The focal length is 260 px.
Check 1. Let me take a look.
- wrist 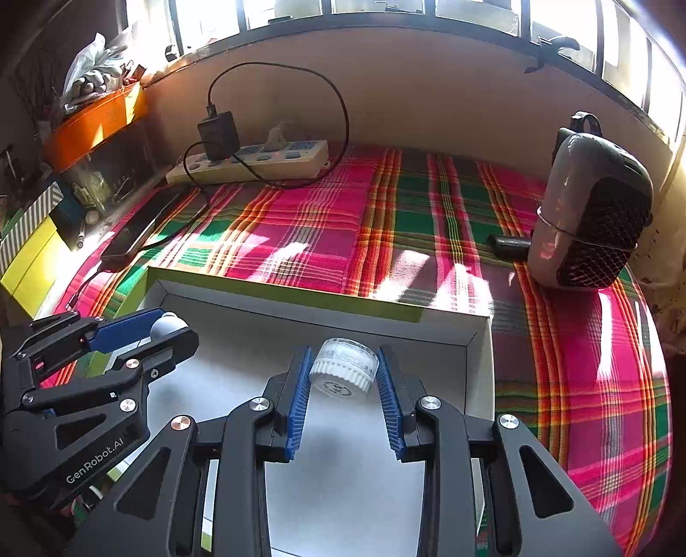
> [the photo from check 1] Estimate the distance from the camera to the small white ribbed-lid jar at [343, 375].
3.8 inches
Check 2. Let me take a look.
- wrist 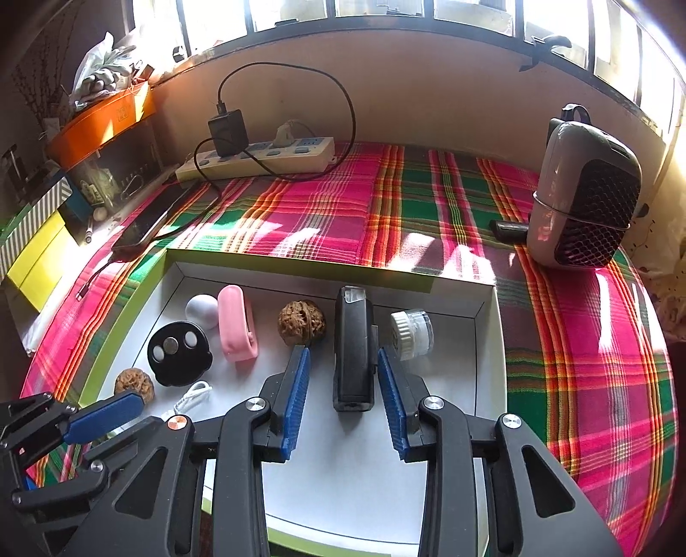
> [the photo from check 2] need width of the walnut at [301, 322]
1.1 inches
